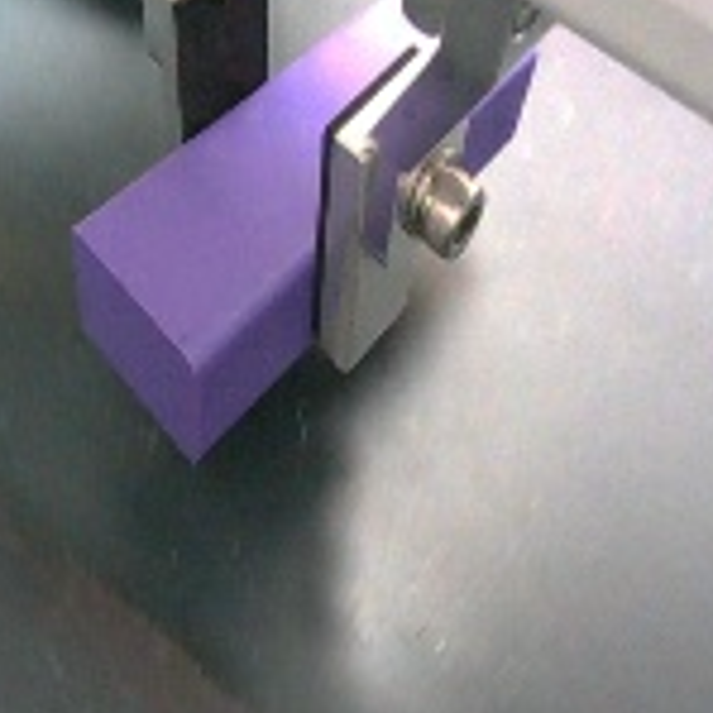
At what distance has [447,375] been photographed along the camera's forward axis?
0.580ft

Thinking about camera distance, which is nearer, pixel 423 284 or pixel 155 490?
pixel 155 490

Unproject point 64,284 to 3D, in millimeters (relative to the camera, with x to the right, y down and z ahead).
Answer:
(-69, -13, 171)

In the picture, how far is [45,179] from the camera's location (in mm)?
187

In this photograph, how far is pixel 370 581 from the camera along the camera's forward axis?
0.485 ft

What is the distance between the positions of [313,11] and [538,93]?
0.072m

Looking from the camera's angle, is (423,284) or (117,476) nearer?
(117,476)

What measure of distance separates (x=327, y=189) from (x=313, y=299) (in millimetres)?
22

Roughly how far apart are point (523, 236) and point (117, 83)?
11.8cm

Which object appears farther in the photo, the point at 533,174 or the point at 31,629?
the point at 533,174

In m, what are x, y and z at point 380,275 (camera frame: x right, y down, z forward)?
(0.004, -0.011, 0.134)

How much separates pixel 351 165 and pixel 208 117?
0.159 ft

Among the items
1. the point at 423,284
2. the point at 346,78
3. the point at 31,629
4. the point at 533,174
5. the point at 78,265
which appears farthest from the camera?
the point at 533,174

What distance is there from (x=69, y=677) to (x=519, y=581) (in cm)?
9.0

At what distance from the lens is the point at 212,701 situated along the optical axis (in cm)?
11.7

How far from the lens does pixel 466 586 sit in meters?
0.151

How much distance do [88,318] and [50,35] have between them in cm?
11.3

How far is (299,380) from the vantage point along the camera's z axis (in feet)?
0.555

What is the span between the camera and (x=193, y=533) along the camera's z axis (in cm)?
14.6

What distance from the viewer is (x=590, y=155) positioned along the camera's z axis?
0.226m

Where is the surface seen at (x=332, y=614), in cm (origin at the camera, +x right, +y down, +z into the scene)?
(-0.5, 3.7, 14.3)

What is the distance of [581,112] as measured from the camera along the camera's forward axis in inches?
9.30

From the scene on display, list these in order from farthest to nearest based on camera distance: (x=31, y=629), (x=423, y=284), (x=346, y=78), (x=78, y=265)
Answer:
(x=423, y=284) → (x=346, y=78) → (x=78, y=265) → (x=31, y=629)
